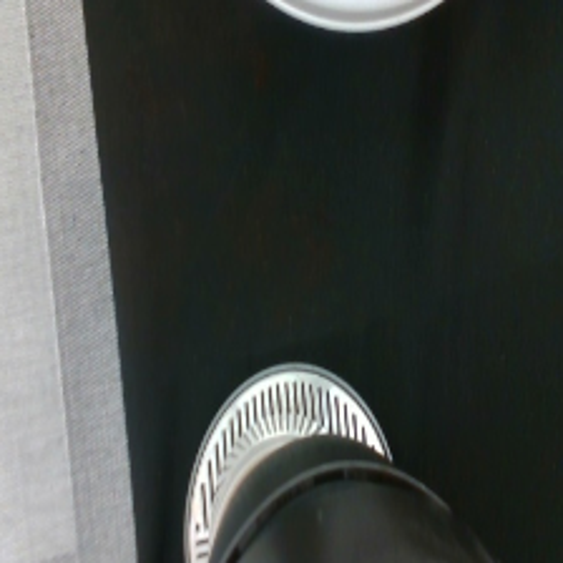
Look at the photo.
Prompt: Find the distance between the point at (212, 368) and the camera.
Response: ~453 millimeters.

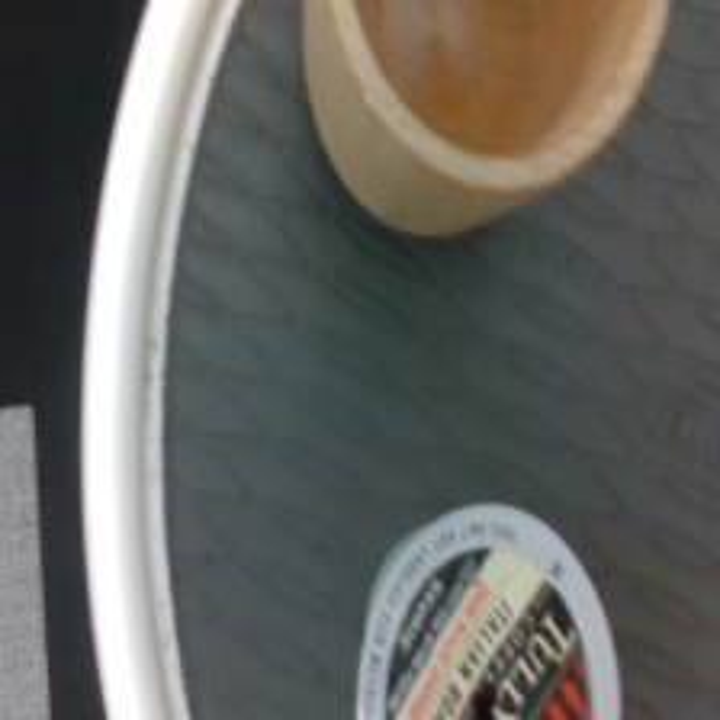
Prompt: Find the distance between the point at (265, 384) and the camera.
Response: ~192 millimeters.

